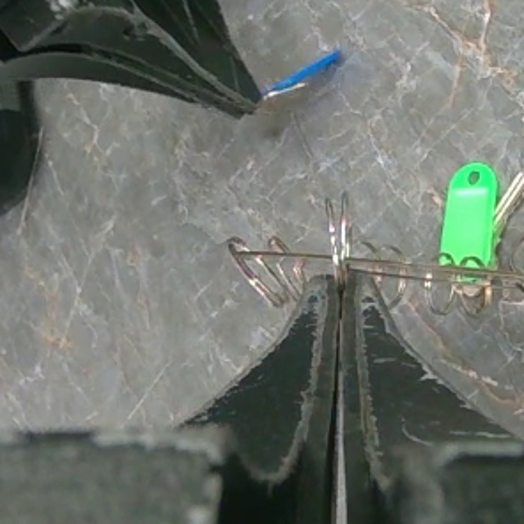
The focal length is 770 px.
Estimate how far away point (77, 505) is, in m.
0.032
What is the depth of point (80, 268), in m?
0.449
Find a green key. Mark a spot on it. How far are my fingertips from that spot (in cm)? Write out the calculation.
Where the fingertips would meet: pixel (341, 293), depth ≈ 14.9 cm
Green key: pixel (468, 239), depth ≈ 30.5 cm
Ahead = object depth − fingertip depth = 30.5 − 14.9 = 15.6 cm
Right of the fingertips ≈ 4.8 cm
Down from the fingertips ≈ -0.2 cm
Total distance = √(ahead² + right² + down²) = √(15.6² + 4.8² + (-0.2)²) = 16.3 cm
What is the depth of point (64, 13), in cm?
20.8
